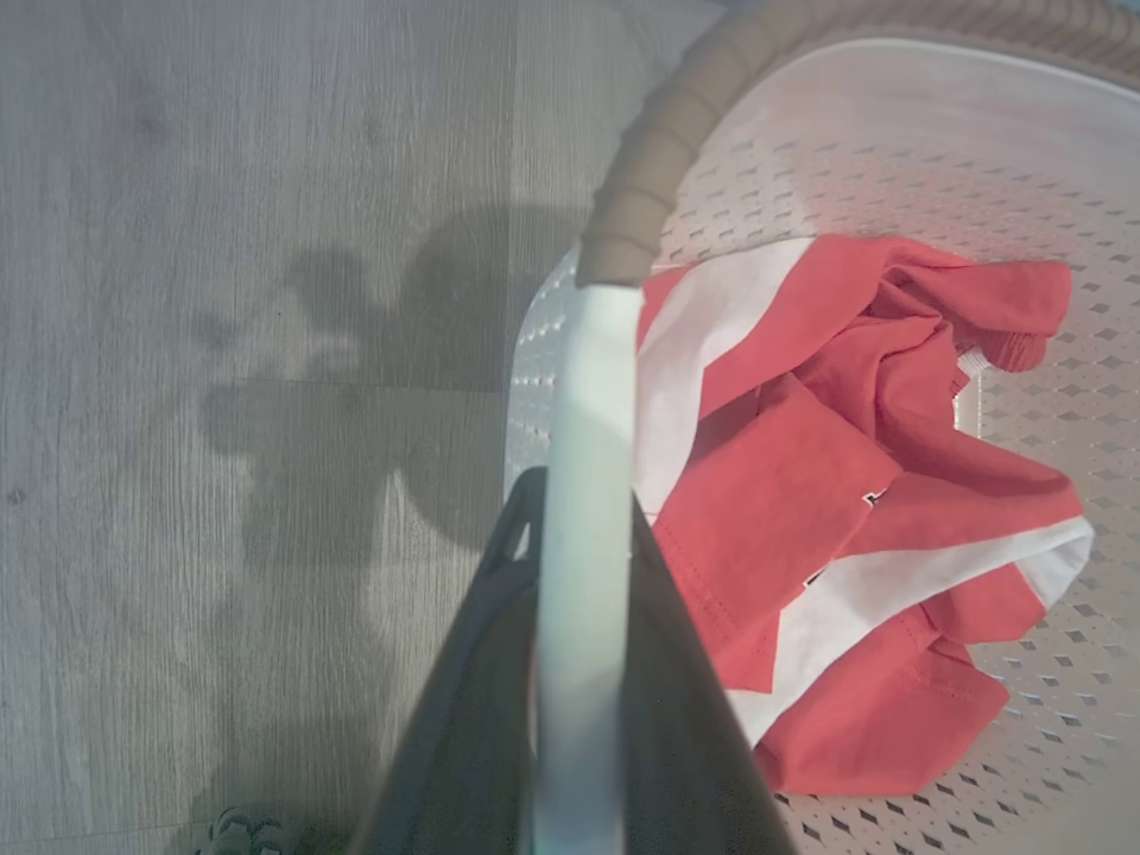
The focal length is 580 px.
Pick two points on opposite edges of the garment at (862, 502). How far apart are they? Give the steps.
Physical size ~ 19.4 cm
Endpoints: (840, 236), (888, 793)
Size in the image = sqrt((888 - 840)**2 + (793 - 236)**2) = 559 px
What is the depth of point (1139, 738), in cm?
20.3
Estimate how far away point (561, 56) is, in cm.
45.6
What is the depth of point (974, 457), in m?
0.178
